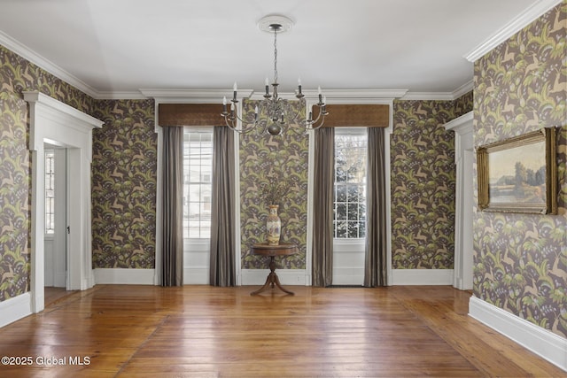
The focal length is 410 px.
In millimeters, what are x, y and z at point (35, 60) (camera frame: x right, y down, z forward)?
(-2881, -1495, 4789)

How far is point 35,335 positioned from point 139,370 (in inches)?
59.7

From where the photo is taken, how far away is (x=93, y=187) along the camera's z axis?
6383 millimetres

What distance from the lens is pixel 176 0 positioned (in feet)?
11.3

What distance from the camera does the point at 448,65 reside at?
5.08m

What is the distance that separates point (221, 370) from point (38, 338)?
195 cm

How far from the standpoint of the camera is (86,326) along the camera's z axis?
423 cm

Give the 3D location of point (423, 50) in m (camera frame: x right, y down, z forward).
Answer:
(1.58, -1.55, 4.62)

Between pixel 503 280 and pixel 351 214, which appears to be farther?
pixel 351 214

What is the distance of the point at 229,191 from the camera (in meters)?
6.27

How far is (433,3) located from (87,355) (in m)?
4.16

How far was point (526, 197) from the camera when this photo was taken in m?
3.63

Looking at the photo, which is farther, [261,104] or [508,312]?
[261,104]

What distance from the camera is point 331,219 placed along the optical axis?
6262 mm

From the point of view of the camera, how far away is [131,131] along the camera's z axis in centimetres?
639

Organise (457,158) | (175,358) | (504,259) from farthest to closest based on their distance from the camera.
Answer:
(457,158) > (504,259) > (175,358)

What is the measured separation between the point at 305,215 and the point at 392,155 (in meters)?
1.65

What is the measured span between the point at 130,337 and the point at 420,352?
8.63 ft

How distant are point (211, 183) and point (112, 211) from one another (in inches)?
62.3

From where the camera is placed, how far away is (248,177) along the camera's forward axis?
20.9 ft

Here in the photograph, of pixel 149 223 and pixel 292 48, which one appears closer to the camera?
pixel 292 48

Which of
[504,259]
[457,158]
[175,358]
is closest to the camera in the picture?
[175,358]

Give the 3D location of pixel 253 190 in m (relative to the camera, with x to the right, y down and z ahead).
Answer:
(-0.46, 0.03, 6.36)
